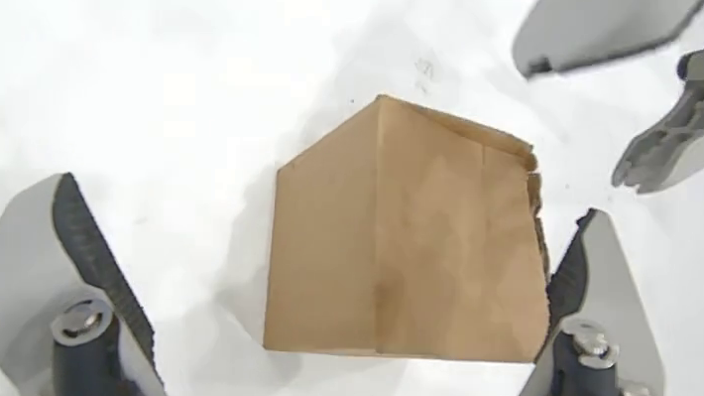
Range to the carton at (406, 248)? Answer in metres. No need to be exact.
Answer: 0.14 metres
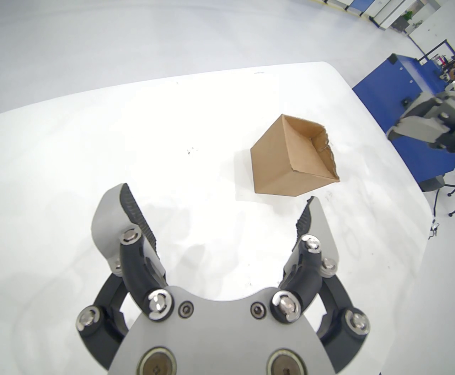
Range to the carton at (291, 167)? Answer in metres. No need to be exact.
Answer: 0.19 metres
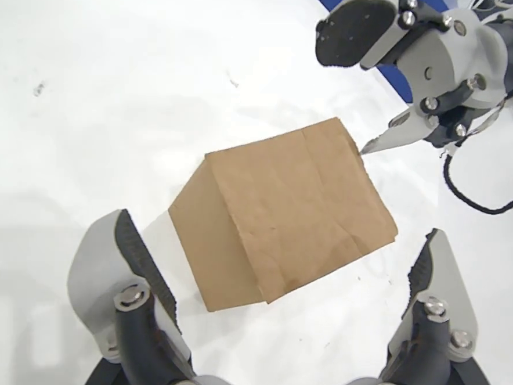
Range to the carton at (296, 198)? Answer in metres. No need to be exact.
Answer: 0.15 metres
